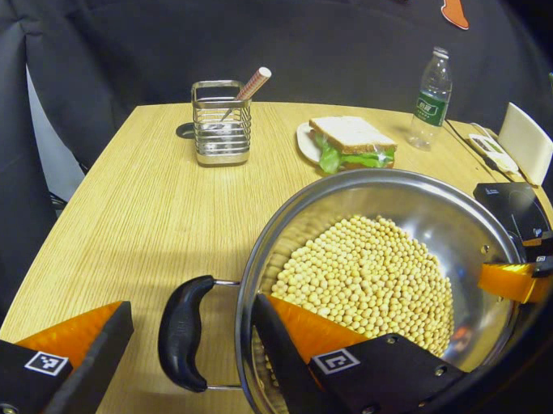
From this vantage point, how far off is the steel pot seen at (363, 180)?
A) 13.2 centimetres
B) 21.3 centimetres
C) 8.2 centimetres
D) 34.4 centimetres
B

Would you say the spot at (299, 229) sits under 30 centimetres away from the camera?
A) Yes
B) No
A

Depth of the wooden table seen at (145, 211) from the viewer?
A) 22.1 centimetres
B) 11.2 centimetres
A

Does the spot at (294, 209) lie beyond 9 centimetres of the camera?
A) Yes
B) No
A

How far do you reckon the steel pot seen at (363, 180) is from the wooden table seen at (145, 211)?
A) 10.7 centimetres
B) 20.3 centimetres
B

